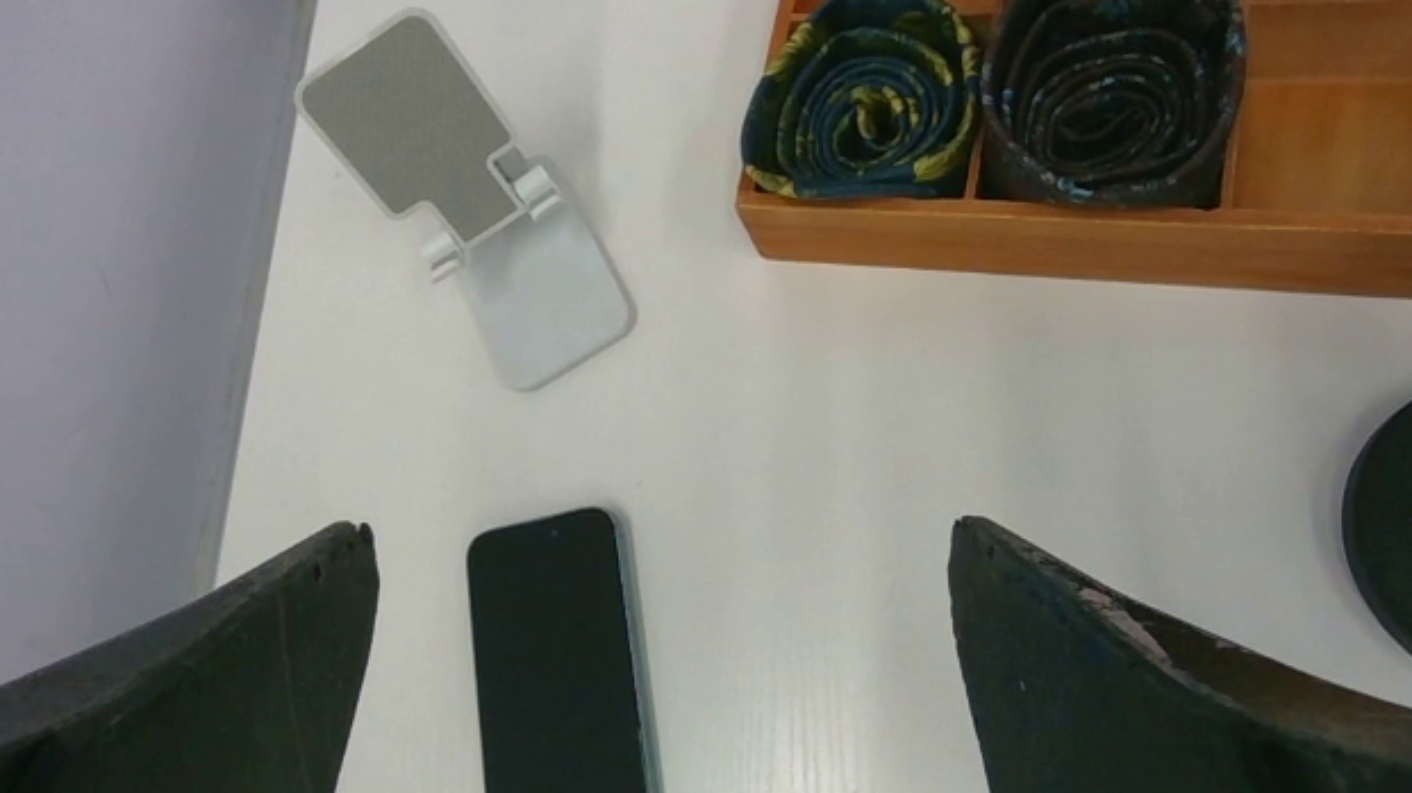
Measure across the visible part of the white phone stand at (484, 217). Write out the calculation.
Real size ≈ 15.5 cm
Edges: (358, 49), (588, 357)
Apparent size = sqrt((588 - 358)^2 + (357 - 49)^2) = 384 px
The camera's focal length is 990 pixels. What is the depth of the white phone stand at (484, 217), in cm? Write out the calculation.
Distance from the camera = focal length * real size / apparent size = 990 * 15.5 / 384 = 40.0 cm
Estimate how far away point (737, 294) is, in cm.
42.8
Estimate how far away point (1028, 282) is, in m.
0.389
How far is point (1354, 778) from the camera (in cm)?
6.1
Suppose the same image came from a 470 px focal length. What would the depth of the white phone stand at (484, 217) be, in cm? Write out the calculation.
Distance from the camera = focal length * real size / apparent size = 470 * 15.5 / 384 = 19.0 cm
